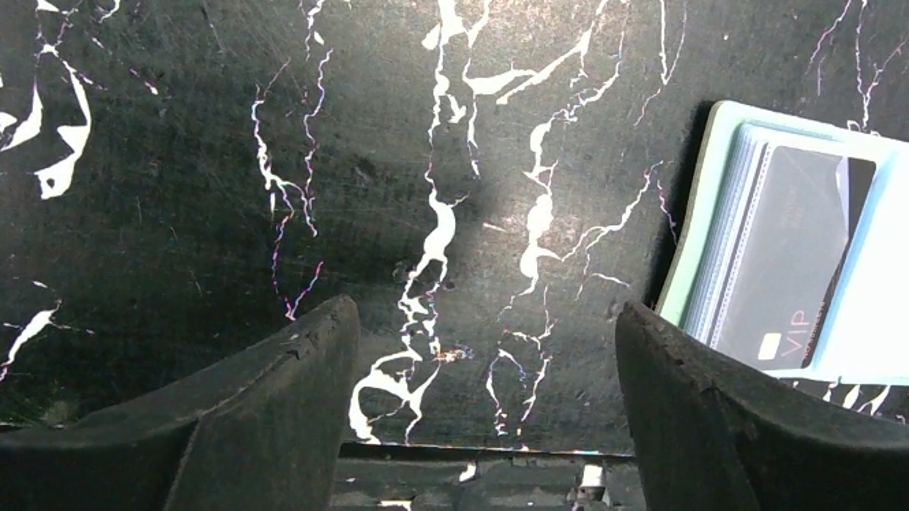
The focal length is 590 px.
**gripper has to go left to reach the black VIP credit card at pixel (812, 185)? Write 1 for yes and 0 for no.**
0

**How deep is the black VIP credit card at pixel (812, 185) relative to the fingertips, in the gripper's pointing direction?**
~6.7 centimeters.

